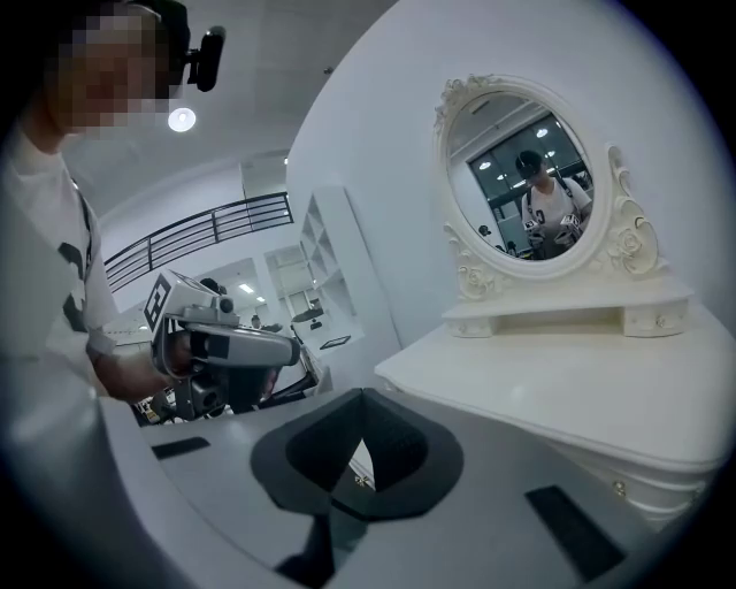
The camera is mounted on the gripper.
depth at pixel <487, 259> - 52 centimeters
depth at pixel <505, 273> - 48 centimeters
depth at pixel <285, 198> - 319 centimeters
